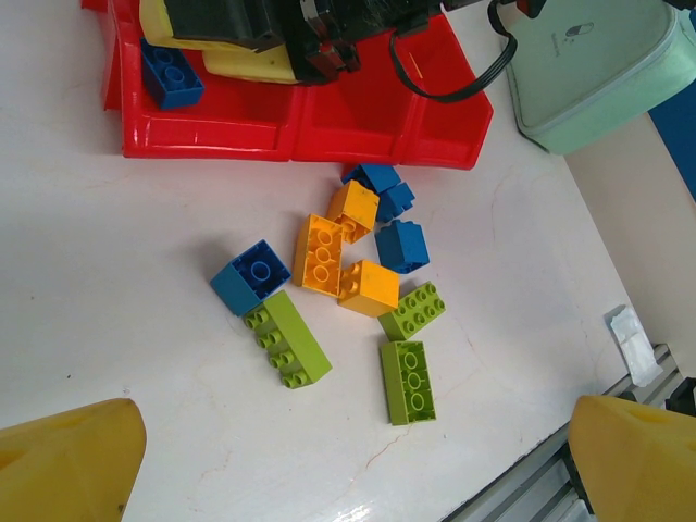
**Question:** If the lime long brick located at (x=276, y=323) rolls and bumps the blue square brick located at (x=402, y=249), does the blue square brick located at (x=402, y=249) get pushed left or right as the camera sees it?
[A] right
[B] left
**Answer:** A

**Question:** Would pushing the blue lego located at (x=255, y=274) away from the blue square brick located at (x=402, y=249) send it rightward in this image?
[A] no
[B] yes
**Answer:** A

